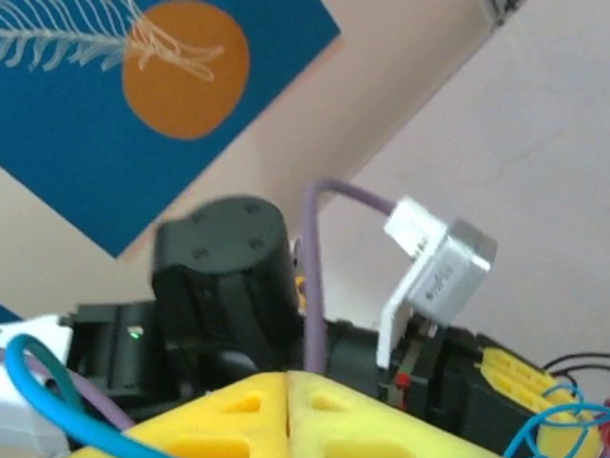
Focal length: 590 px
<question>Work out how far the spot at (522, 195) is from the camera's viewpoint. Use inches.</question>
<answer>23.8</answer>
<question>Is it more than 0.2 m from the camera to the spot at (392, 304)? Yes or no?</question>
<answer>Yes.</answer>
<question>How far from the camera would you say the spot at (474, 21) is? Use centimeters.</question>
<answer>87.0</answer>
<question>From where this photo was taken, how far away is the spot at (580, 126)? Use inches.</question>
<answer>24.3</answer>
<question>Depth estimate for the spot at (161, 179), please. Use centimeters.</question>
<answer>71.4</answer>
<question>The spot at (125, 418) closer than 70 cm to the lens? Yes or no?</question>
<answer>Yes.</answer>
